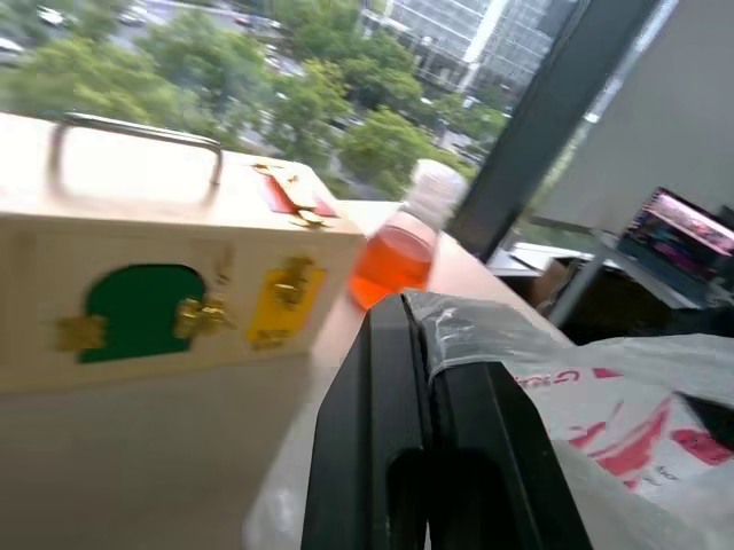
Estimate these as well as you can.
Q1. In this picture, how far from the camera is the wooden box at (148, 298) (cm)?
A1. 24.2 cm

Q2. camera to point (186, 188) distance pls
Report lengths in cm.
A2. 25.7 cm

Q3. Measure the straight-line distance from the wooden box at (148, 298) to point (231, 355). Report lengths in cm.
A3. 8.1 cm

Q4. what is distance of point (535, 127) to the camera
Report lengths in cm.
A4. 87.3 cm

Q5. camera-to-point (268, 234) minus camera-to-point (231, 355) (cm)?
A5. -4.5 cm

